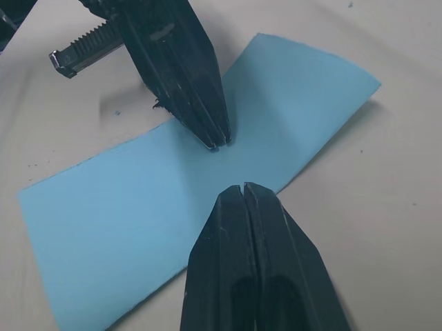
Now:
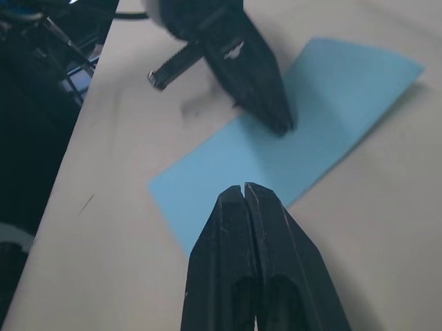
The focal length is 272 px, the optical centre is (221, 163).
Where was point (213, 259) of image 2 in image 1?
on the gripper
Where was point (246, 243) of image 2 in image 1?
on the gripper
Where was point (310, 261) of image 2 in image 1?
on the gripper
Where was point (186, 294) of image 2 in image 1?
on the gripper
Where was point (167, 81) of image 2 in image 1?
moved
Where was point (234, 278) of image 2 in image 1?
on the gripper
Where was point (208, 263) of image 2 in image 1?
on the gripper
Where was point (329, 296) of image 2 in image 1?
on the gripper
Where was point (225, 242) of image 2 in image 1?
on the gripper
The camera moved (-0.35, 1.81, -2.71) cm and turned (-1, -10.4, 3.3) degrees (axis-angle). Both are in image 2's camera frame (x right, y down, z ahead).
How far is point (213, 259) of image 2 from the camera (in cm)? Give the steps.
In image 1: it moves with the camera, so can't triangulate
Depth ≈ 6.1 cm
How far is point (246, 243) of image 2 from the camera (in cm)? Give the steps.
In image 1: it moves with the camera, so can't triangulate
Depth ≈ 6.5 cm
